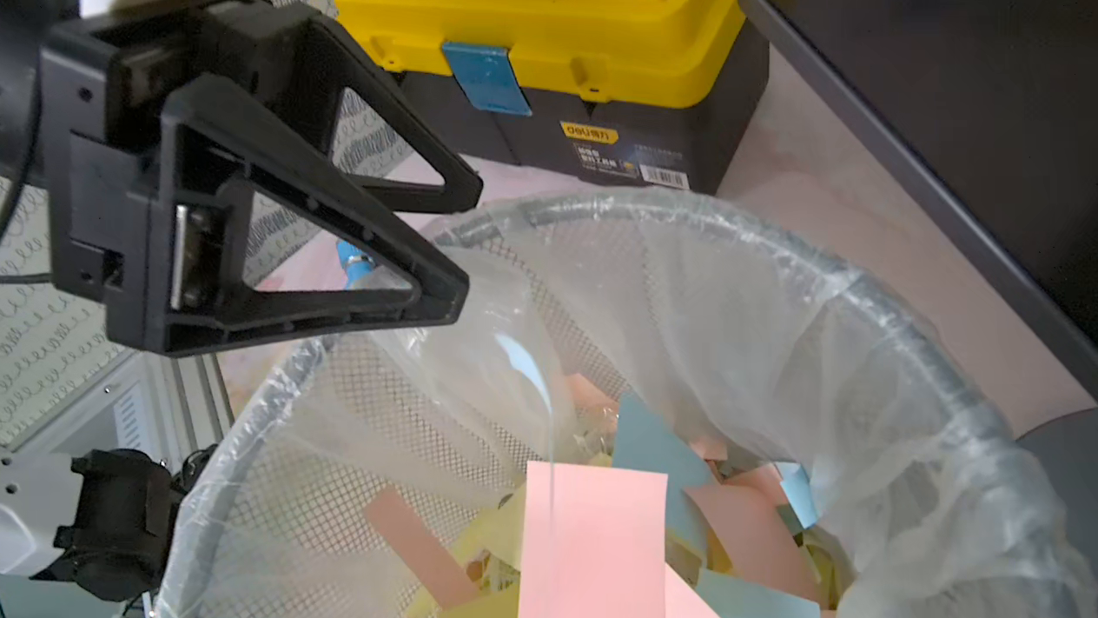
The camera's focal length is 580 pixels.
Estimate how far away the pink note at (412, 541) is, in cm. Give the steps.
Physical size ≈ 5.9 cm
Opposite edges: (375, 498), (465, 602)
Apparent size = √((465 − 375)² + (602 − 498)²) = 138 px
Distance = focal length × physical size ÷ apparent size = 580 × 5.9 ÷ 138 = 24.8 cm
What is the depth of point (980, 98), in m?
0.196
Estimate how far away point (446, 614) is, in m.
0.242
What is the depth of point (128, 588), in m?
0.432
